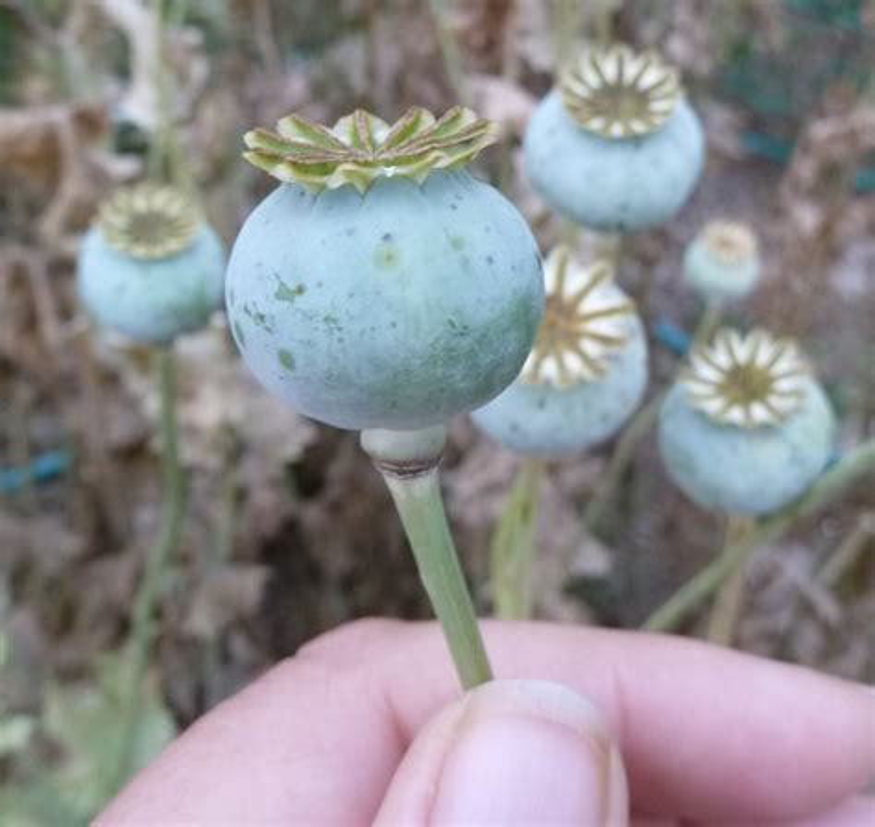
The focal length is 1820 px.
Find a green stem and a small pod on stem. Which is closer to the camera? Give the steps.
Green stem: at (154, 560), depth ≈ 52.6 cm
Small pod on stem: at (150, 305), depth ≈ 43.2 cm
Compare the depths: 43.2 < 52.6
Closer to the camera: small pod on stem
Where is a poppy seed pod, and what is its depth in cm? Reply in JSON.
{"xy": [383, 274], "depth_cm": 25.3}
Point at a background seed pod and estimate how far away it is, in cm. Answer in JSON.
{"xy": [573, 403], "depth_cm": 37.6}
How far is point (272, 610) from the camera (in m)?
0.659
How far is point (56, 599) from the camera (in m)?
0.630
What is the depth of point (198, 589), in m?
0.589
